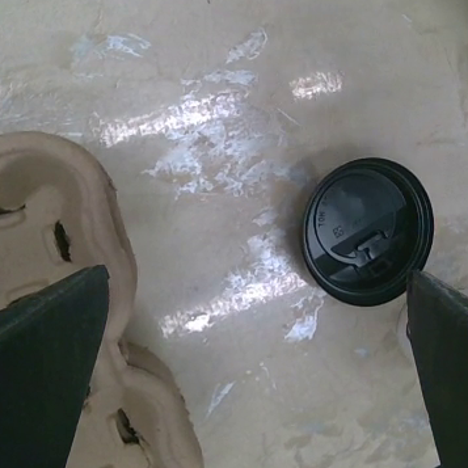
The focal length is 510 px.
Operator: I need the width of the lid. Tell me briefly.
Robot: It's about 8.8 cm across.
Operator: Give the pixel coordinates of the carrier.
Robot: (0,219)
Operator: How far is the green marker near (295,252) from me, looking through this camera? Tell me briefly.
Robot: This photo doesn't show any green marker.
